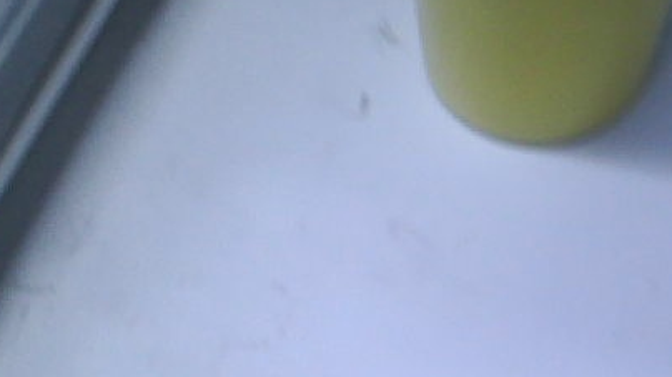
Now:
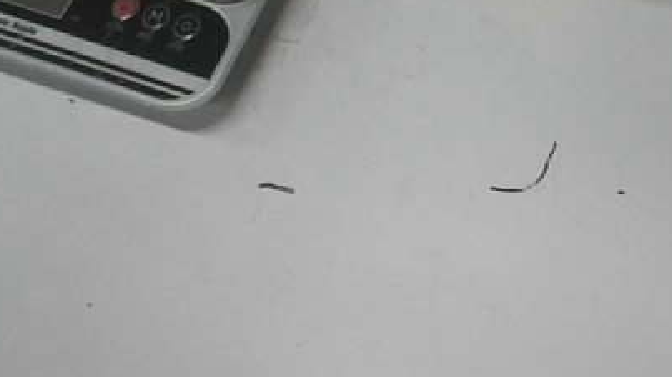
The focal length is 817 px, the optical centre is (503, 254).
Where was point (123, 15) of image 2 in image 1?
out of view
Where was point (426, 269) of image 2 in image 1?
out of view
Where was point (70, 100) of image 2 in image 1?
out of view
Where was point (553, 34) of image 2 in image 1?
[520, 251]
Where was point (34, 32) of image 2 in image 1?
out of view
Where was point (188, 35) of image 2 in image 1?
out of view
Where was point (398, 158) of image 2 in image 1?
out of view
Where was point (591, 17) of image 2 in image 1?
[586, 217]
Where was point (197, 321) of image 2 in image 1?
out of view
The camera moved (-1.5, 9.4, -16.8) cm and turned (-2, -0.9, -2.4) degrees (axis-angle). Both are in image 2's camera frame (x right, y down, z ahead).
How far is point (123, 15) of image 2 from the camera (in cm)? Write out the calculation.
In image 1: out of view, so can't triangulate
Estimated depth ≈ 35.6 cm
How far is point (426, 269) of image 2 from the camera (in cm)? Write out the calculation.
In image 1: out of view, so can't triangulate
Estimated depth ≈ 33.9 cm
